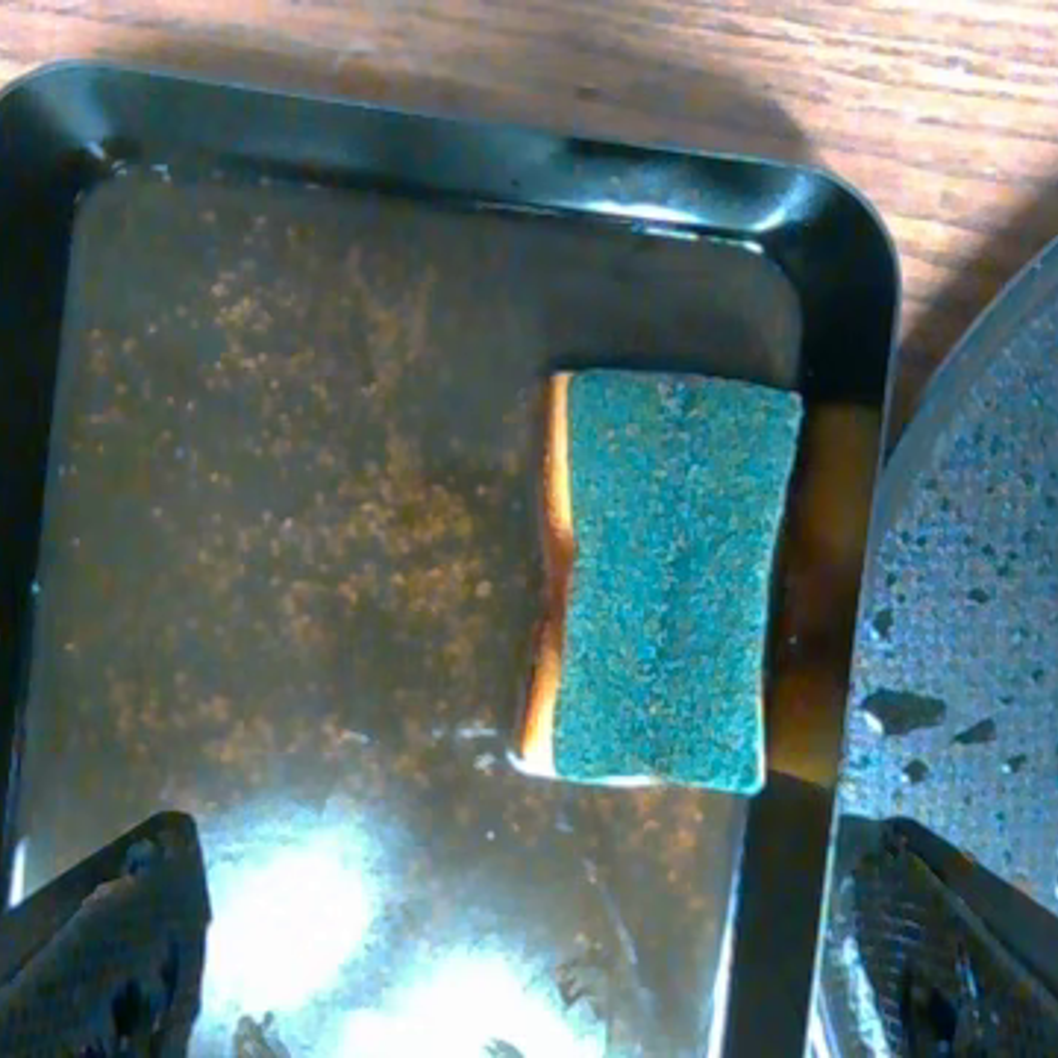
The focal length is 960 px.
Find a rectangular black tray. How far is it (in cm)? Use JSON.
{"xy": [280, 280], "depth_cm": 22.0}
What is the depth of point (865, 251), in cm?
19.9
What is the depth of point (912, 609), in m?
0.237
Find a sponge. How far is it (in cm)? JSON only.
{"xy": [665, 442], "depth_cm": 20.1}
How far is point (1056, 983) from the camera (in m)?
0.064
